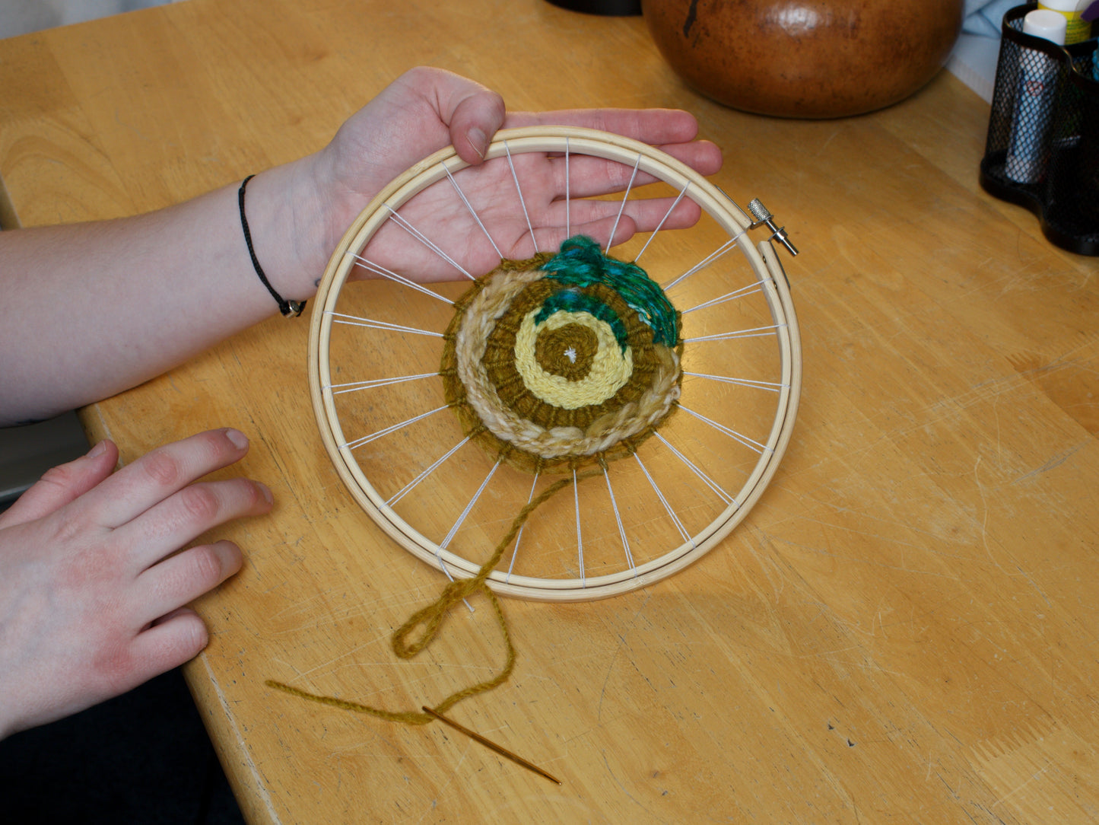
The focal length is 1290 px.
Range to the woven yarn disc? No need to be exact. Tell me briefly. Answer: The woven yarn disc is at a depth of 54cm.
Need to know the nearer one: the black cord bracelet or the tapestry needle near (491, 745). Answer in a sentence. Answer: Of the black cord bracelet and the tapestry needle near (491, 745), the lower depth value goes to the tapestry needle.
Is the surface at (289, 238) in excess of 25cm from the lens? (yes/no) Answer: Yes
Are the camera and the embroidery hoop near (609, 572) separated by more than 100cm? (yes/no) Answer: No
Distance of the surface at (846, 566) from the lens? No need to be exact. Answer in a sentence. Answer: In this image, the depth of the surface at (846, 566) is roughly 53cm.
